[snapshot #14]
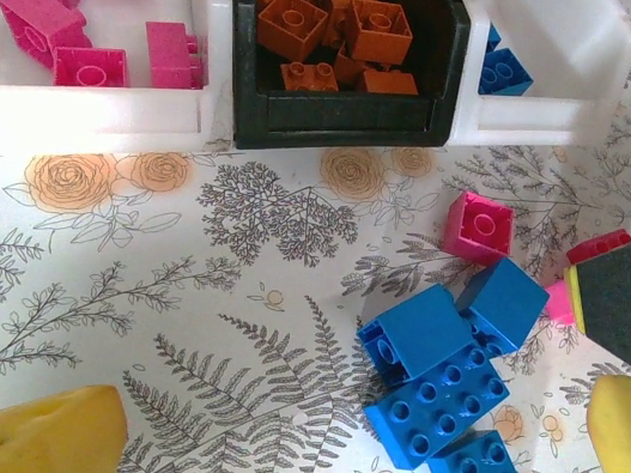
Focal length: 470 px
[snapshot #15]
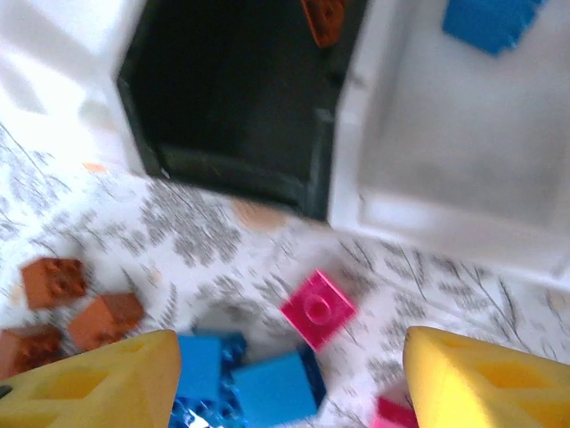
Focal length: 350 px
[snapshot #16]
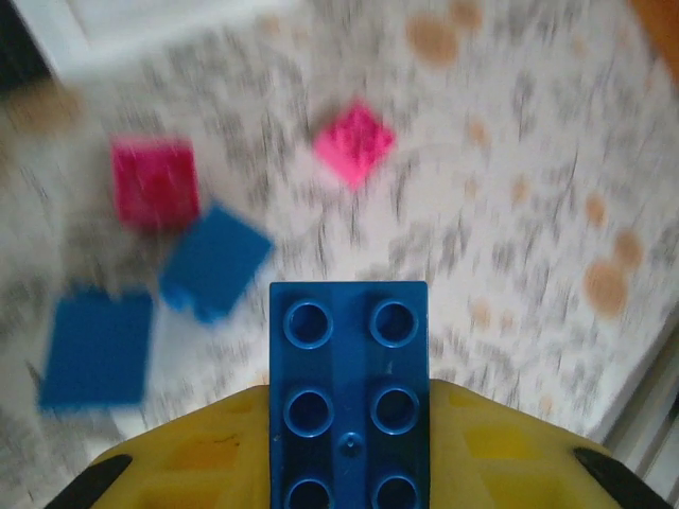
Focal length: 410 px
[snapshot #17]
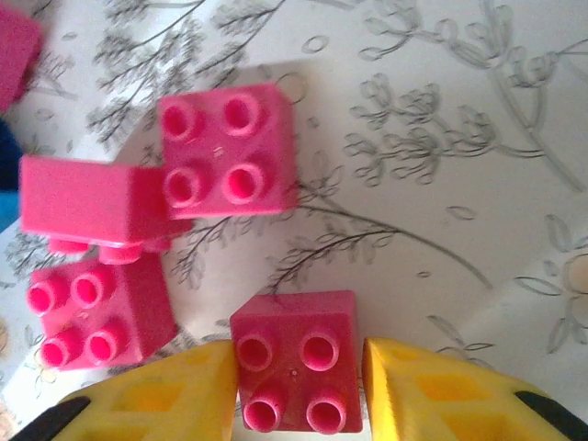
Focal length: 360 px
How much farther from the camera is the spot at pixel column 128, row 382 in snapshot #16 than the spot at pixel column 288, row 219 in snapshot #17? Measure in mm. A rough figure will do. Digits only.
36

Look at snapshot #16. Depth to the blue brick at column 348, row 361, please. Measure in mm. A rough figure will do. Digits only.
78

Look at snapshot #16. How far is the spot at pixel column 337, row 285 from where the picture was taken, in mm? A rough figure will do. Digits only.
80

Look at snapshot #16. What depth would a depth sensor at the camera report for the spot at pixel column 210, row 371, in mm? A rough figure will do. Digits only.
182

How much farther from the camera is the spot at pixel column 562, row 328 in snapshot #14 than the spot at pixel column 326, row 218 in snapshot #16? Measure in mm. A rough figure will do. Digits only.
48

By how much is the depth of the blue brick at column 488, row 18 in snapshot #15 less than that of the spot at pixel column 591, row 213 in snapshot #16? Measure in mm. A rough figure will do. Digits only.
102

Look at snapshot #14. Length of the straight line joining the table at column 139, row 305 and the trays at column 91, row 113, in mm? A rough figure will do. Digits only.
87

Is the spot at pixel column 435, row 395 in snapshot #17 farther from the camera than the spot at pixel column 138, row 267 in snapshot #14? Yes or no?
no

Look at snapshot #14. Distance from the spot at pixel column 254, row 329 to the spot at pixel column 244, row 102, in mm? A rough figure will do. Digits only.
107

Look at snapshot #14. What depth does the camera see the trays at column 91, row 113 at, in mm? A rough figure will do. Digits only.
204

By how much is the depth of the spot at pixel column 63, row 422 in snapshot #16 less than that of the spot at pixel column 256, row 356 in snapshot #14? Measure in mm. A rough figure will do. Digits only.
61

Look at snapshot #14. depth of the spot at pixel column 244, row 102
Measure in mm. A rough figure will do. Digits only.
216

